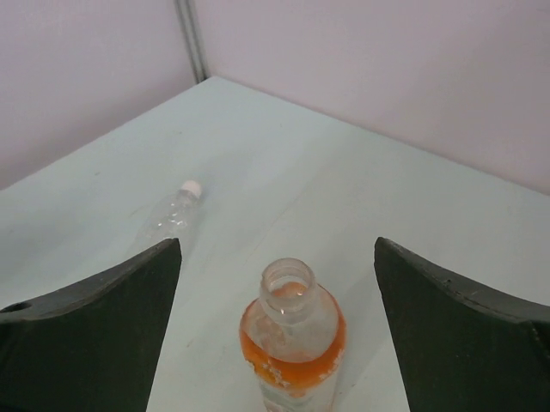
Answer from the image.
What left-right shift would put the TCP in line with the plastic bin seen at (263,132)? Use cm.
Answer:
I don't see any plastic bin in this image.
Point to an orange-tinted bottle.
Answer:
(292,335)
In order to align with the white cap seen at (192,186), should the arm translate left or right?
Answer:
left
